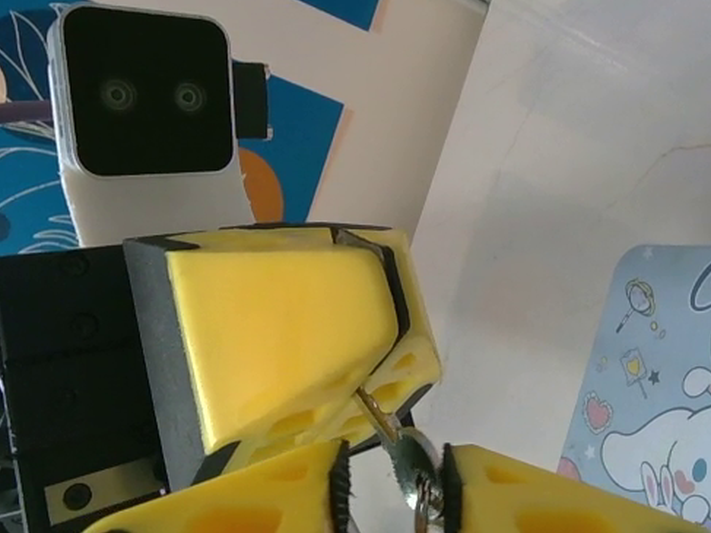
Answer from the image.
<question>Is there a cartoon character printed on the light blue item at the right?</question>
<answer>Yes, there is.</answer>
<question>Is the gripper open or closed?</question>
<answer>Mostly closed, around a small shiny metal piece.</answer>
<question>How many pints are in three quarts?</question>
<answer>Six pints.</answer>
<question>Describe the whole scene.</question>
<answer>A yellow and black block-like object sits near the middle, with yellow gripper fingers at the bottom edge around a small shiny metal piece. A white device with a dark face is at the upper left, above a black mechanical part. The background has a pale surface, blue patterned artwork and a light blue cartoon mat.</answer>
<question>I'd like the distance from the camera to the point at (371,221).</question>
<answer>about 82.1cm</answer>
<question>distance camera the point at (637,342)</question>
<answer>about 23.9cm</answer>
